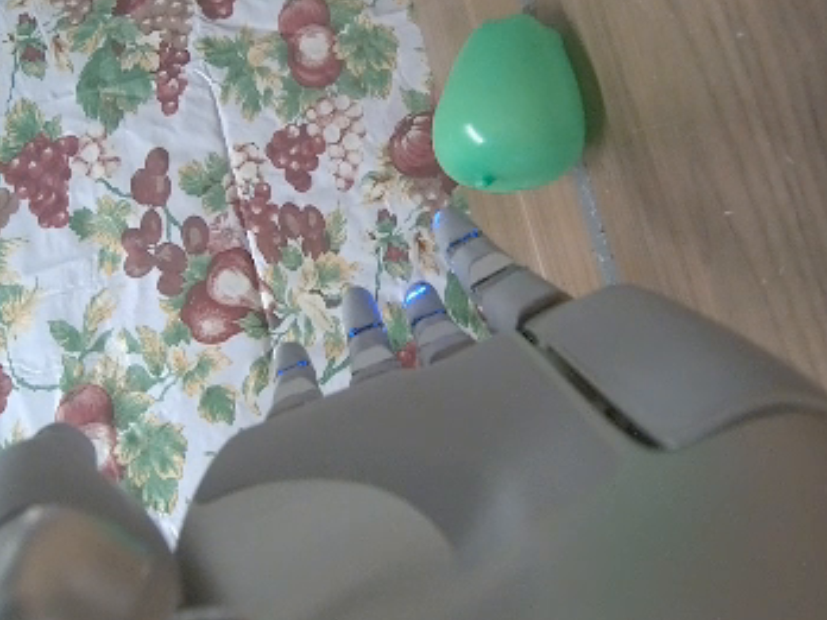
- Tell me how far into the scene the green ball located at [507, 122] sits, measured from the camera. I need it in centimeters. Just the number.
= 22.5
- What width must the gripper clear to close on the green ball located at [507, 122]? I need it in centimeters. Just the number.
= 6.0
